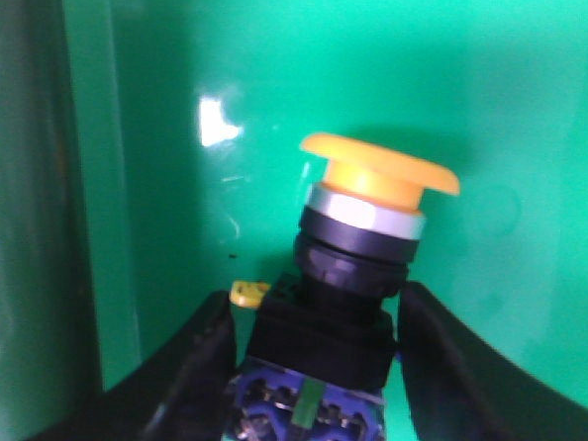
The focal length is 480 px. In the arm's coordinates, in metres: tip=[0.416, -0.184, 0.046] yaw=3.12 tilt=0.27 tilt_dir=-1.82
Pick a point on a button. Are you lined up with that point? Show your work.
Button: at (379, 169)
Where the gripper would land: (321, 325)
Error right in the picture ≈ 0.011 m
Error up in the picture ≈ 0.038 m
Picture right, in the arm's axes = (cos(yaw), sin(yaw)) = (cos(3.12), sin(3.12)) = (-1.000, 0.022)
Picture up, in the arm's axes = (-sin(yaw), cos(yaw)) = (-0.022, -1.000)
Move = error right × picture right + error up × picture up = 0.011 × (-1.000, 0.022) + 0.038 × (-0.022, -1.000) = (-0.012, -0.038) m
New position = tip + move = (0.416, -0.184) + (-0.012, -0.038) = (0.404, -0.222) m
Distance to move = √((-0.012)² + (-0.038)²) = 0.040 m
Lined up (within 0.02 m)? 0.040 ≥ 0.02, so no
